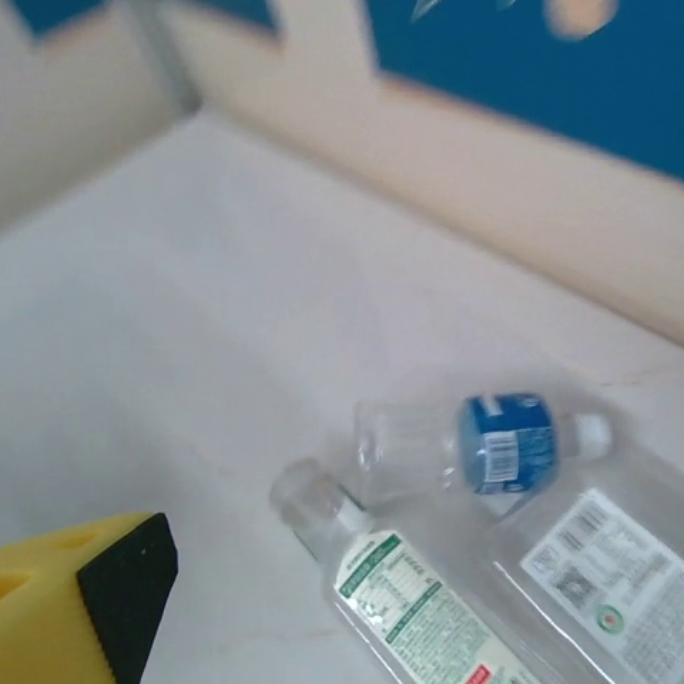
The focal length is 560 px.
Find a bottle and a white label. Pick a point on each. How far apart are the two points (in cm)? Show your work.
Bottle: at (405, 612), depth ≈ 27.1 cm
White label: at (604, 569), depth ≈ 28.2 cm
Difference in the image plane ≈ 10.2 cm
Depth difference = 28.2 - 27.1 = 1.1 cm
Distance = √(difference in the image plane² + depth difference²) = √(10.2² + 1.1²) = 10.3 cm
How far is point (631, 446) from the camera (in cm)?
37.0
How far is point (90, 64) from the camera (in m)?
0.656
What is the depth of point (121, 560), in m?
0.079
